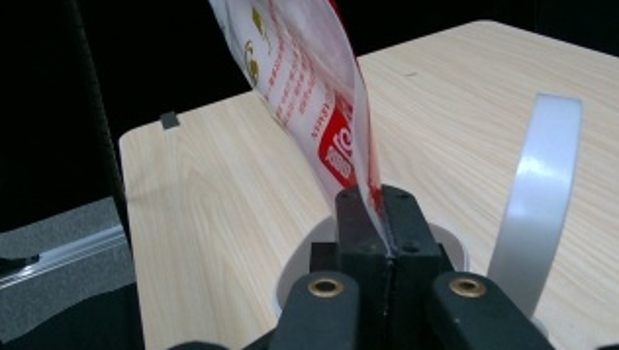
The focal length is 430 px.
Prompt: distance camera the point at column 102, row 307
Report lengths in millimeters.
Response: 413 mm.

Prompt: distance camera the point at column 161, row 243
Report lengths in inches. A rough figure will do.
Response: 15 in.

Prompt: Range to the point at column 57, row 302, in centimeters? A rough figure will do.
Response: 119 cm.

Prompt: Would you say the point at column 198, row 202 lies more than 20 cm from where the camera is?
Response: Yep.

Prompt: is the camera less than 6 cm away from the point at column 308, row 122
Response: Nope.

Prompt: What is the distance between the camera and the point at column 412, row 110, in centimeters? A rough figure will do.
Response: 49 cm.

